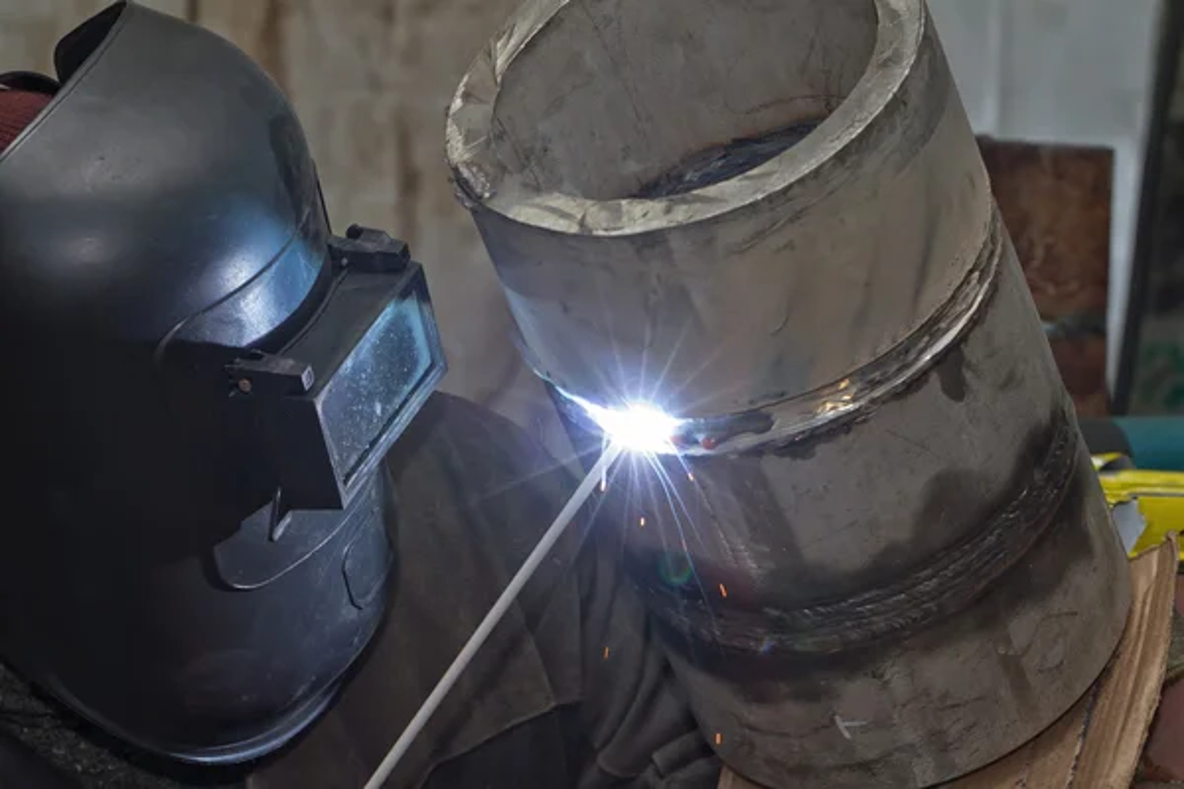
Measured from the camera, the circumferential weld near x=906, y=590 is 854 millimeters away.
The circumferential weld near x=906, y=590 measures 24 millimeters across.
